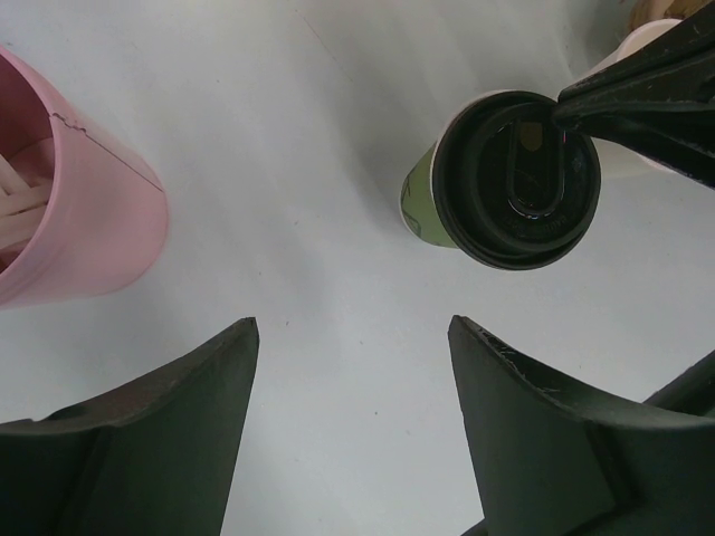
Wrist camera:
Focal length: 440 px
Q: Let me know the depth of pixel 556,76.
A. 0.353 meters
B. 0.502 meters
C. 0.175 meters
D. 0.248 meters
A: A
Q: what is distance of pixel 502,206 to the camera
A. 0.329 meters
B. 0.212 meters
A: B
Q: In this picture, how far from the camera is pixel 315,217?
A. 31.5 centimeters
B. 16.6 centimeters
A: A
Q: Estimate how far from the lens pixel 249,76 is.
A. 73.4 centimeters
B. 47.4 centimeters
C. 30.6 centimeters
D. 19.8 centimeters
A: C
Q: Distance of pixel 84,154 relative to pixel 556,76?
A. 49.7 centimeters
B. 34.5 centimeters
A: B
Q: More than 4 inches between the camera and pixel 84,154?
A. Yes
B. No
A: A
